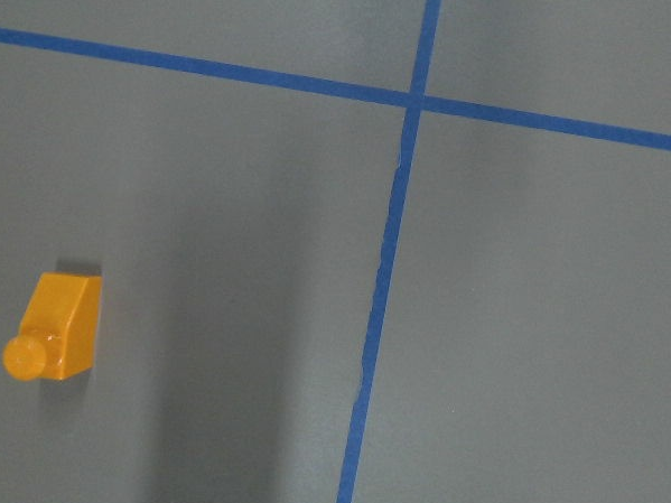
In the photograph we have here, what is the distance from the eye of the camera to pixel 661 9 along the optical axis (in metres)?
0.35

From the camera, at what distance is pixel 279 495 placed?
1.166 ft

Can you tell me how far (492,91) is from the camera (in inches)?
13.81

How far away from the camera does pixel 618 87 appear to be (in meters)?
0.35

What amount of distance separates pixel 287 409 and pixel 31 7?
33.0 centimetres

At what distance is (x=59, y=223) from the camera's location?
0.36 m

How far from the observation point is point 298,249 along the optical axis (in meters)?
0.35

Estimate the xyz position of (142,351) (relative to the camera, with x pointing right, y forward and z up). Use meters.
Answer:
(-0.133, 0.356, -0.069)

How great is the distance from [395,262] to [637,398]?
0.19 m

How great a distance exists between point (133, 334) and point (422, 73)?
0.27 m

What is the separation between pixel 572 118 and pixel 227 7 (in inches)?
9.70

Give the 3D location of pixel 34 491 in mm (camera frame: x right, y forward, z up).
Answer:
(-210, 358, -167)

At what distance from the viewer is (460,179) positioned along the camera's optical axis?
1.154ft

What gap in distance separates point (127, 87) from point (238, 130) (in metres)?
0.08

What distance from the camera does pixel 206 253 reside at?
355mm

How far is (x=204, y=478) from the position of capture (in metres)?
0.36

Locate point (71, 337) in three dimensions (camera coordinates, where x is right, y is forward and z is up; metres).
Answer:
(-0.168, 0.327, -0.055)

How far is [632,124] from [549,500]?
260mm
